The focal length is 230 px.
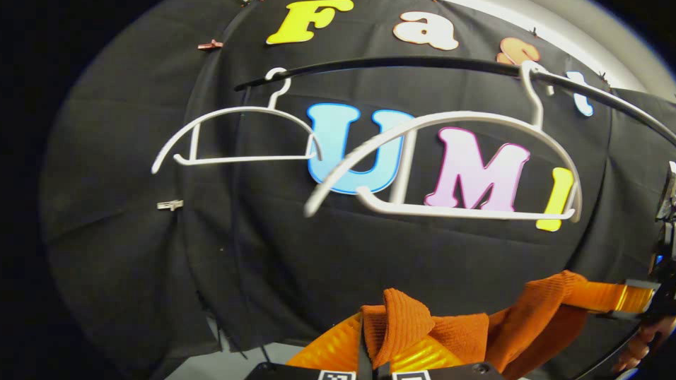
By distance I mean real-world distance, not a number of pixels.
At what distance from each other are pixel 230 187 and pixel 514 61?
47.52 inches

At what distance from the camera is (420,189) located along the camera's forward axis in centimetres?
67.8

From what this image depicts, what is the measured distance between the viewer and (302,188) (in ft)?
2.329

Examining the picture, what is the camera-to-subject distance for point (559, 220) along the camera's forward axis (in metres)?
0.567

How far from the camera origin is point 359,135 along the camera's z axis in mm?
693

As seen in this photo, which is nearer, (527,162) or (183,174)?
(527,162)

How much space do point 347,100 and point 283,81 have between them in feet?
0.806

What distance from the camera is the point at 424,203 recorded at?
0.683m

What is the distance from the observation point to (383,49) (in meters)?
0.629

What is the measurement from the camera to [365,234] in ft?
2.293

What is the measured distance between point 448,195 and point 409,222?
162 mm

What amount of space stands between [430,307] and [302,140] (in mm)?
854

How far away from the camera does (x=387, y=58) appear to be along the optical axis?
0.237 metres

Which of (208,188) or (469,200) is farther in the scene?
(208,188)

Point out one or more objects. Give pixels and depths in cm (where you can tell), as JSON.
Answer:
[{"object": "black rail", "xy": [418, 62], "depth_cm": 21.7}, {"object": "orange knitted garment", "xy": [531, 308]}, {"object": "bare white hanger", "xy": [446, 163]}]

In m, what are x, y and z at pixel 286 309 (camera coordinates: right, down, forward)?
(-0.253, 0.587, 0.853)

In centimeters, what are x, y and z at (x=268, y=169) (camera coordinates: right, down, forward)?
(-23.1, -8.0, 72.0)
